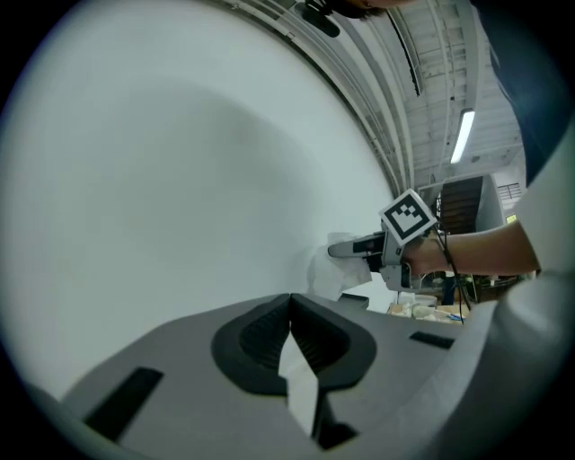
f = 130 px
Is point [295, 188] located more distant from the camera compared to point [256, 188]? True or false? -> True.
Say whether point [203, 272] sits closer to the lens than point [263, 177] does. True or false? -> True.
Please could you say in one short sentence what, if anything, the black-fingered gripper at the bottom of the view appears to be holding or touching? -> A thin white piece of material appears to be between its black fingers.
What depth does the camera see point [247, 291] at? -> Roughly 18.6 cm.
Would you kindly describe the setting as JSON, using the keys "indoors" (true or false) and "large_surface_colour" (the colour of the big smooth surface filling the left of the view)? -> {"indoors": true, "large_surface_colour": "white"}
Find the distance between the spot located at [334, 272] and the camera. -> Roughly 26.1 cm.
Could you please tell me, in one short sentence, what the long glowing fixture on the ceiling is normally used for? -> It is normally used to light up the room.
